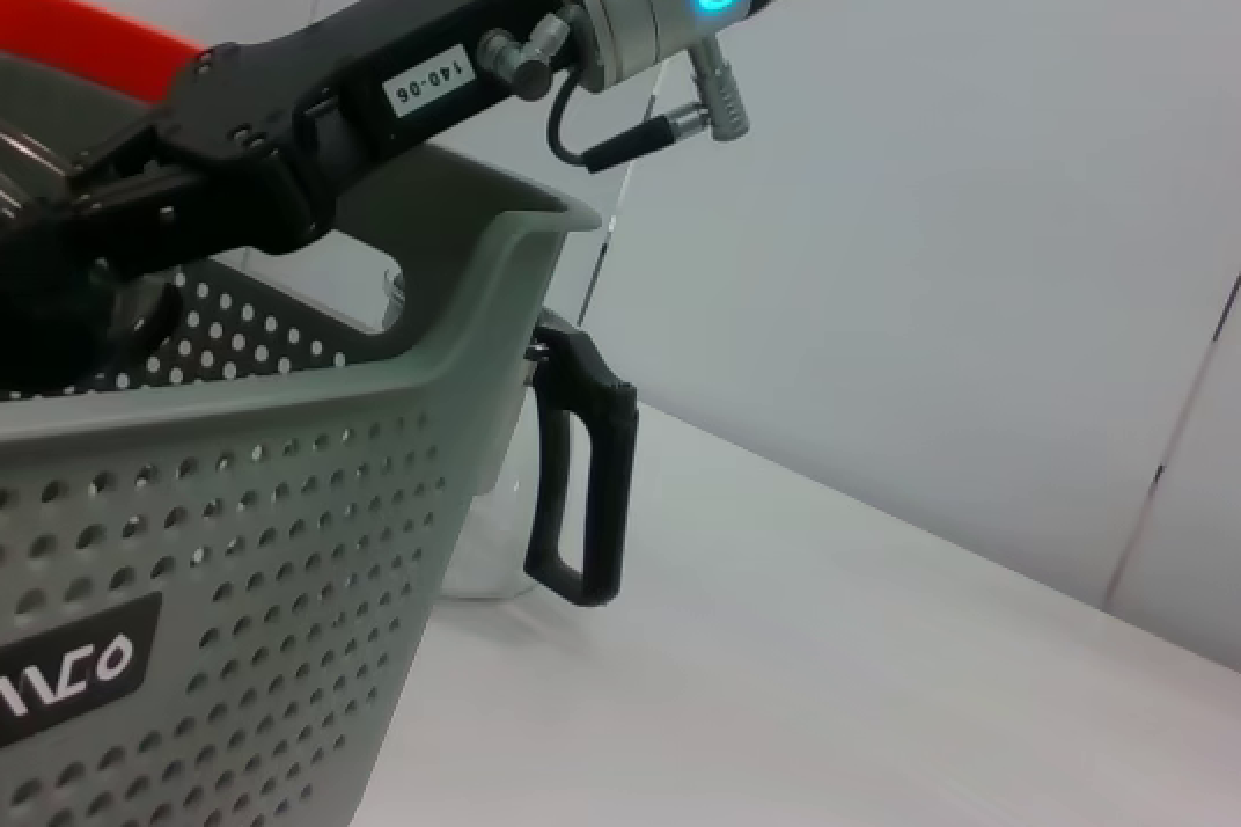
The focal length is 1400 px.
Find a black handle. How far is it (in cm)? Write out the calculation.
Pixel: (575, 385)
Edges: (577, 605), (588, 337)
Apparent size = sqrt((588 - 577)^2 + (605 - 337)^2) = 268 px
Real size: about 10.9 cm
Distance = focal length * real size / apparent size = 1400 * 10.9 / 268 = 56.9 cm
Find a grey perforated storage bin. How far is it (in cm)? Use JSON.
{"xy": [230, 520], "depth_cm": 28.4}
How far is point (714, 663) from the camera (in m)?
0.606
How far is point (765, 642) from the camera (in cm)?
64.5
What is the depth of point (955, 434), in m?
0.900
